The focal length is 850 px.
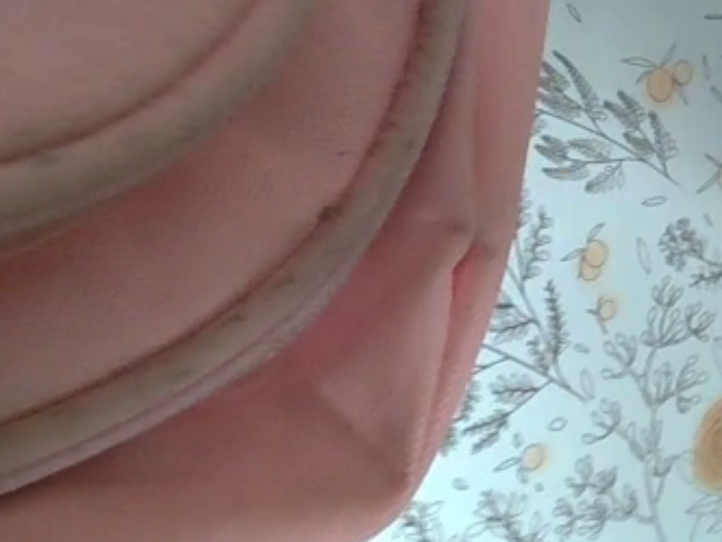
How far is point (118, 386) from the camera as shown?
0.333 feet

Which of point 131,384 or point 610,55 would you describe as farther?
point 610,55

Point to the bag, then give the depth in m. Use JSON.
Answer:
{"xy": [53, 188], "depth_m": 0.103}

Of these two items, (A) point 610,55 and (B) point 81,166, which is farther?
(A) point 610,55

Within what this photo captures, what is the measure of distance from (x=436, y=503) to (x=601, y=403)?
0.069 meters

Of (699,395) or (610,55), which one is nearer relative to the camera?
(610,55)

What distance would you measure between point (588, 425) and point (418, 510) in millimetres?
68

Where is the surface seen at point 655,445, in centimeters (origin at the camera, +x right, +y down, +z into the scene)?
(10.7, 6.3, 29.9)

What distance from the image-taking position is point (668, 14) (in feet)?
0.886

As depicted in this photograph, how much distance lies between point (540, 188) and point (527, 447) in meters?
0.084

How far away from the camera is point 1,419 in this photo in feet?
0.313

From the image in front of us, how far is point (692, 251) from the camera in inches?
11.49

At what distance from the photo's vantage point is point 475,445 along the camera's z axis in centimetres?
26.2

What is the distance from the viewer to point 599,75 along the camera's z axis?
261mm

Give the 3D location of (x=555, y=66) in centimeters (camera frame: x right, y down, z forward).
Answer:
(5.9, -6.2, 25.3)

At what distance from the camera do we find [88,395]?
100 millimetres

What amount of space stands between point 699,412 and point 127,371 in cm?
25.9

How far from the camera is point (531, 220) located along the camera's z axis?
0.258 meters
